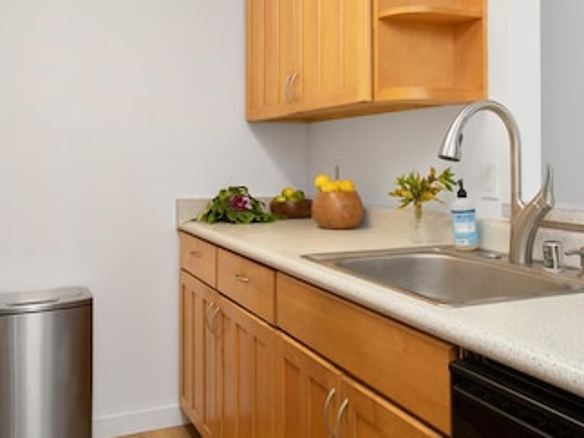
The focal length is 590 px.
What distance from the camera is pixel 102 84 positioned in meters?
2.50

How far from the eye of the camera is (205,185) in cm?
272

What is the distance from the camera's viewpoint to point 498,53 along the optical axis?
5.77 feet

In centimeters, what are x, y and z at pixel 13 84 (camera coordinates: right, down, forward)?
(-115, -56, 236)

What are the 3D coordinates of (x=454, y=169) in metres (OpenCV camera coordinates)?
(0.54, -0.17, 1.97)

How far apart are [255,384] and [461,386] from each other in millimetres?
919

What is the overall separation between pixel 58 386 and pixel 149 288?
58 centimetres

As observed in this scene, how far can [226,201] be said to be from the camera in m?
2.56

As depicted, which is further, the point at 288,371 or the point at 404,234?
the point at 404,234

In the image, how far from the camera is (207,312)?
2.26 m

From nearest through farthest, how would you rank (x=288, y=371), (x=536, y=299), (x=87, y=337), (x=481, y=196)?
(x=536, y=299), (x=288, y=371), (x=481, y=196), (x=87, y=337)

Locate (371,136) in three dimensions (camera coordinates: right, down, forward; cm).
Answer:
(33, -35, 246)

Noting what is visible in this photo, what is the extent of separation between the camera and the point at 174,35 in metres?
2.62

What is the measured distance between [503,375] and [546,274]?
57 centimetres

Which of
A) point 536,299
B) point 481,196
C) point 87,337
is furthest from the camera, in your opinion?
point 87,337

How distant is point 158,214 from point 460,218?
1.41 m

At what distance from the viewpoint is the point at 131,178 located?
101 inches

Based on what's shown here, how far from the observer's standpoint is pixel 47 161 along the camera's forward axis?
95.5 inches

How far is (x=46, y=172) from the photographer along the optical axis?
7.96ft

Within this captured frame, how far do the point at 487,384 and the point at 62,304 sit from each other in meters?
1.71

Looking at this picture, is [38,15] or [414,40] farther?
[38,15]

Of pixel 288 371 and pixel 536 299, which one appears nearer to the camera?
pixel 536 299

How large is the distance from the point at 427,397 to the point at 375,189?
147 cm
